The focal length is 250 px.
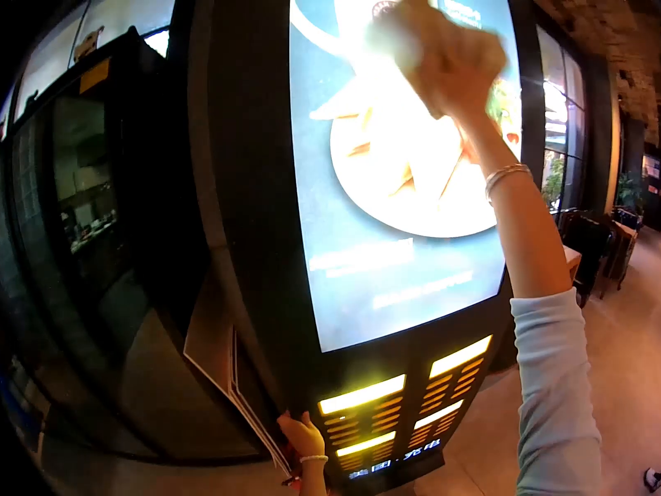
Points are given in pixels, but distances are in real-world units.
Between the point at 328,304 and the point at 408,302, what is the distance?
135 mm

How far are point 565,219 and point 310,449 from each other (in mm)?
3297

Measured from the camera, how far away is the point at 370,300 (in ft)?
1.194

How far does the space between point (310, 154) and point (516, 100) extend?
0.369 meters

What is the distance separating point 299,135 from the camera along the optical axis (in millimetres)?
249

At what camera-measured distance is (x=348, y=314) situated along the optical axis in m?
0.361

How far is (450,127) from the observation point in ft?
0.913

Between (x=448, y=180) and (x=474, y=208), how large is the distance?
7.1 centimetres

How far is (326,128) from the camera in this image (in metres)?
0.257

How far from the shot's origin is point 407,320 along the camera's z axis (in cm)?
40.1

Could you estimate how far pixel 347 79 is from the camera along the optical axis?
0.238 meters

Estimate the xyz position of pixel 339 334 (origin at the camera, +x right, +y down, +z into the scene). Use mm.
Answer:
(12, 129, 365)

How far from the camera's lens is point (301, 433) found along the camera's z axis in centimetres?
38.4

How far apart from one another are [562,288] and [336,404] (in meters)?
0.442

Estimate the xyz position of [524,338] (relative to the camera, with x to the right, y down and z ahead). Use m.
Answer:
(0.160, 0.076, 0.157)

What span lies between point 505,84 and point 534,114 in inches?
3.82

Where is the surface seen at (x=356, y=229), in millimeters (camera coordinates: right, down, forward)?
(33, -24, 319)

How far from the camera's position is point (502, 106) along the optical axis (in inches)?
11.38
